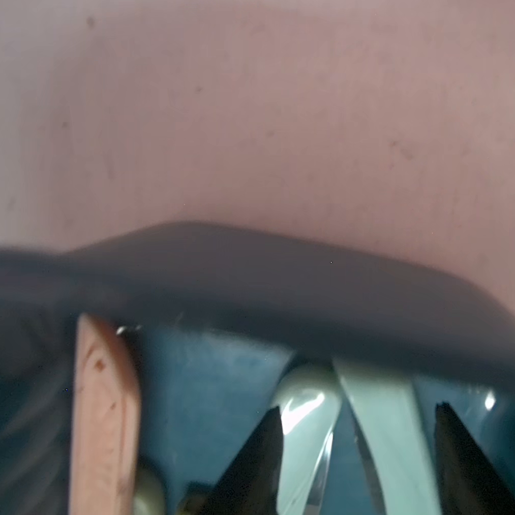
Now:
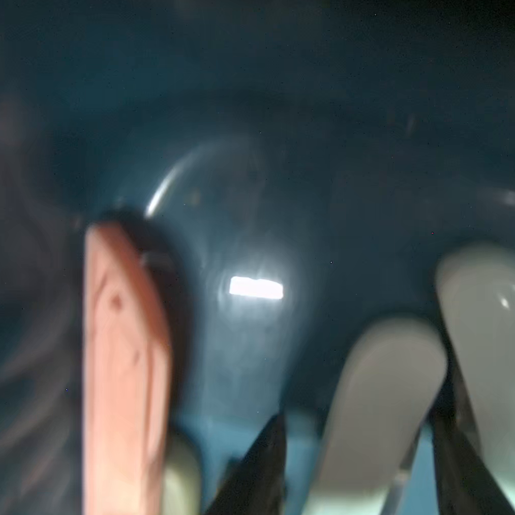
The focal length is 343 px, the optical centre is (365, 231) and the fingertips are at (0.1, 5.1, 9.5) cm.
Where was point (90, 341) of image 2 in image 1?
[78, 395]
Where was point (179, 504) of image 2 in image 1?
out of view
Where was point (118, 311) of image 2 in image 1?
[100, 371]
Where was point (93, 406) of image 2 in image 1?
[79, 444]
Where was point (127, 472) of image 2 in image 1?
[104, 495]
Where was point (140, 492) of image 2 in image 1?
[114, 511]
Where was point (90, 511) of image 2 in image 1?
out of view
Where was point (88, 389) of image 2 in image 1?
[75, 431]
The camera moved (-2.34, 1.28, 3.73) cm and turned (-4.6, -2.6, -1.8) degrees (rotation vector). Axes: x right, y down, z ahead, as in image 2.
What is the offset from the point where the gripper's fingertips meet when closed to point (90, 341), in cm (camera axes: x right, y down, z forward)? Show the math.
In image 1: (78, 395)
Lens distortion: small
With the camera's turn undone = (78, 395) rotated by (4.6, 2.6, 1.8) degrees = (108, 349)
Shift in x = 108 − 90 = 18 px
Pixels from centre = 108 − 365 = -257 px
Depth = (focal length × move right − pixels from centre × move ahead) ÷ shift = (343 × (-2.34) − (-257) × 3.73) ÷ 18 = (-802.62 − (-958.61)) ÷ 18 = 155.99 ÷ 18 = 8.7 cm
Right of the camera ≈ -7.0 cm
Down from the camera ≈ 2.6 cm
Offset = (right, down, depth) − fingertips = (-7.0, 2.6, 8.7) − (0.1, 5.1, 9.5) = (-7.1, -2.5, -0.8) cm
If I closed now, would that point be between the fingertips? no
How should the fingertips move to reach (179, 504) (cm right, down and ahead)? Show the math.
In image 1: out of view, so can't triangulate
Depth ≈ 10.1 cm
Right of the camera ≈ -5.5 cm
Down from the camera ≈ 7.5 cm
Offset = (right, down, depth) − fingertips = (-5.5, 7.5, 10.1) − (0.1, 5.1, 9.5) = (-5.6, 2.4, 0.6) cm
If I closed now, would that point be between the fingertips? no
